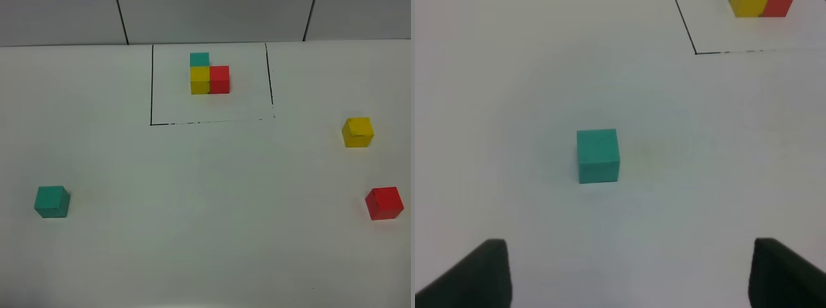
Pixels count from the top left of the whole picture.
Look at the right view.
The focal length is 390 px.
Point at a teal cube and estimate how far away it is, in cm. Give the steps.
Location: (597, 156)
Edges: (597, 130), (599, 182)
Size in the image = √((599 - 597)² + (182 - 130)²) = 52 px
Actual size ≈ 5.3 cm
Distance = focal length × actual size / size in the image = 390 × 5.3 / 52 = 39.8 cm
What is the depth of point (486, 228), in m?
0.358
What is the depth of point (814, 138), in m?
0.443
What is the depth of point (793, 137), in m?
0.441
